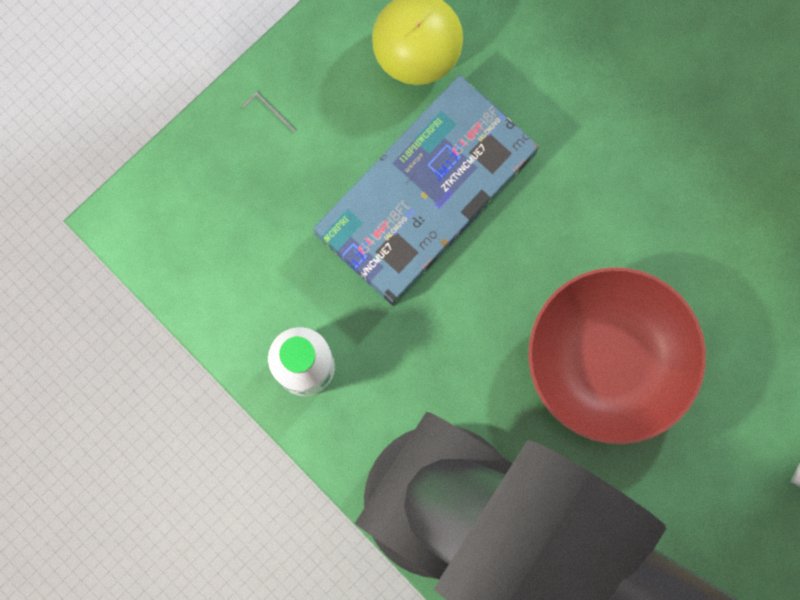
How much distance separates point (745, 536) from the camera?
53.96 inches

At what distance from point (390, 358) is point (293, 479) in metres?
0.792

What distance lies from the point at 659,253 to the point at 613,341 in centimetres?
9.2

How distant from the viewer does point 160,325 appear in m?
2.175

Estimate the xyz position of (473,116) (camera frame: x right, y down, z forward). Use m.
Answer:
(0.066, -0.164, 1.385)

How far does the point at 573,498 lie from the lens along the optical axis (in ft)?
3.001

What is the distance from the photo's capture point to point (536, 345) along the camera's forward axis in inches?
53.49

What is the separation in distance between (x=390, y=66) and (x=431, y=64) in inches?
1.48

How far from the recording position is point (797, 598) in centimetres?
136.3

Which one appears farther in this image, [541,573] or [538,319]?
[538,319]

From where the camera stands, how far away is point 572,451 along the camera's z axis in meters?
1.381

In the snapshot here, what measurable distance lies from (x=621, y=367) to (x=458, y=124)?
0.860 feet

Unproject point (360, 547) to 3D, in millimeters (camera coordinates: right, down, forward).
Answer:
(-55, 342, 2134)

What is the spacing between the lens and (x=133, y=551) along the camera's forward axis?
83.98 inches

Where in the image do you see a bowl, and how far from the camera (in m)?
(617, 355), 1.388 m

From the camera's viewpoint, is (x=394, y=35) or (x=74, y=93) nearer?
(x=394, y=35)

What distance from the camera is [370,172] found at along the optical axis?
1378 millimetres

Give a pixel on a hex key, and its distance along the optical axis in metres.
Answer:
(269,106), 1.420 metres

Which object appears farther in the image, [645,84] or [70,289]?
[70,289]
